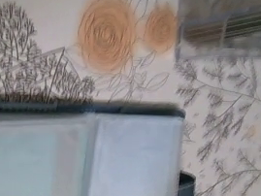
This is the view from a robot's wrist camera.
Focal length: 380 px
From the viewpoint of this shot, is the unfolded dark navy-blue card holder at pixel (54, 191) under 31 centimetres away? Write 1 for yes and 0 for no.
1
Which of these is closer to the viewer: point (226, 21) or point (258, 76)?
point (226, 21)
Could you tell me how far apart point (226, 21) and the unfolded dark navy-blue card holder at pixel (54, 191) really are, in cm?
13.1
